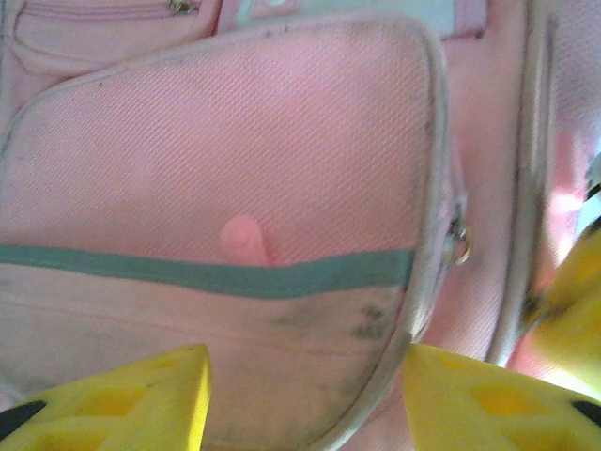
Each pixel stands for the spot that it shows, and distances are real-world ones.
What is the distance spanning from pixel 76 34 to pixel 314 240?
0.569 ft

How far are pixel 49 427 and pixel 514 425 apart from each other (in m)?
0.077

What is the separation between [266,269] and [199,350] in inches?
2.47

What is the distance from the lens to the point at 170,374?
0.256 ft

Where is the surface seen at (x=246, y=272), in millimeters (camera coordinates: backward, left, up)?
(-153, 21, -18)

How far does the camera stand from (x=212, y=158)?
16.3 centimetres

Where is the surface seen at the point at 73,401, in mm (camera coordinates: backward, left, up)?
(-69, 42, -32)

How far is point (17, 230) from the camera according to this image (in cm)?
19.1

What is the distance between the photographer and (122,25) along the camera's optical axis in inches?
7.69

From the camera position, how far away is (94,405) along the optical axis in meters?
0.070

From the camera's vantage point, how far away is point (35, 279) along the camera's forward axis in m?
0.187

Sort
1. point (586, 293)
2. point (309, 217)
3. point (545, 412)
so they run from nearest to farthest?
point (545, 412), point (586, 293), point (309, 217)

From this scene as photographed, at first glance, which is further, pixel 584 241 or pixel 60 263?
pixel 60 263

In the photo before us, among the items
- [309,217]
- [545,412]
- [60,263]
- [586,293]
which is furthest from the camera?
[60,263]

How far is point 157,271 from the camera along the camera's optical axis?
16.8 centimetres

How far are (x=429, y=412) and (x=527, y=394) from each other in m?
0.020

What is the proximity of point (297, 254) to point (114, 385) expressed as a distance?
85mm

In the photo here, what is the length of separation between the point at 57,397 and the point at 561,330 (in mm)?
123

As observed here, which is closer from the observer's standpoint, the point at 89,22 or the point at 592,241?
the point at 592,241

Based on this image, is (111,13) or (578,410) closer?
(578,410)

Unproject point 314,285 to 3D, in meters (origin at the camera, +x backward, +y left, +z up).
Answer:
(-0.143, -0.006, -0.022)

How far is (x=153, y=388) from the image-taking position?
0.073 meters

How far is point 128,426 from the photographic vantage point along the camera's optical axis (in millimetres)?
62
